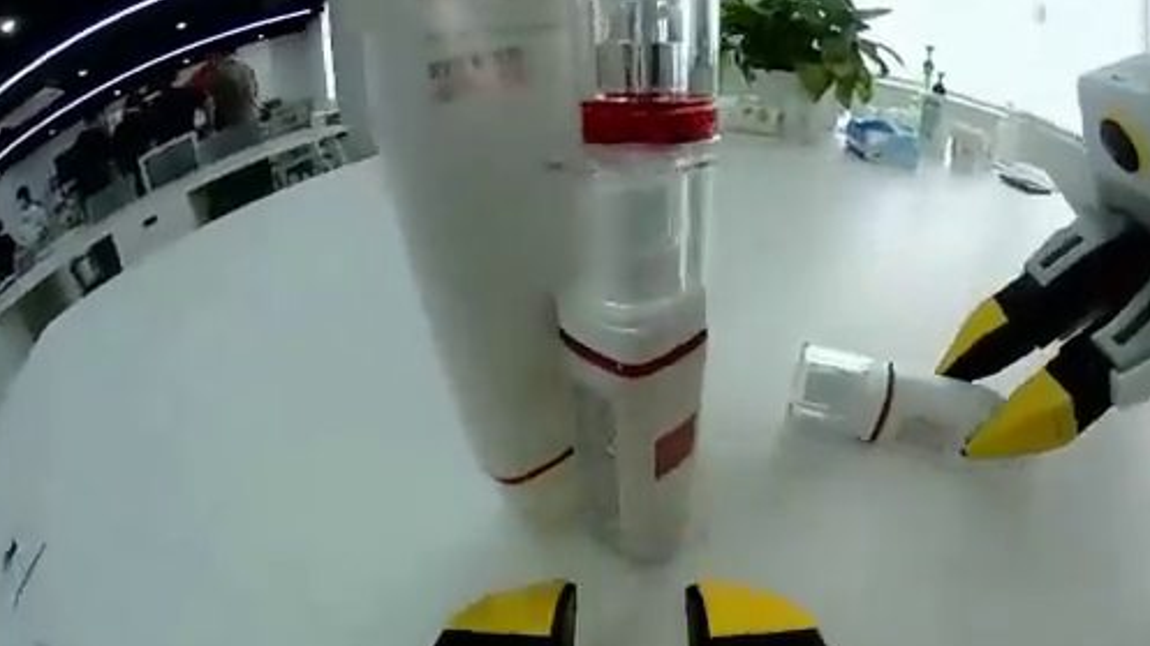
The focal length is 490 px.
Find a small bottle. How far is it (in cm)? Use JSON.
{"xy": [651, 121], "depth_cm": 11.7}
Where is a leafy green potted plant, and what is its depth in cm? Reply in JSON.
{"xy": [794, 38], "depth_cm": 70.9}
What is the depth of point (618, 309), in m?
0.100
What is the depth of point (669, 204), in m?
0.095
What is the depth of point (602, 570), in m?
0.149
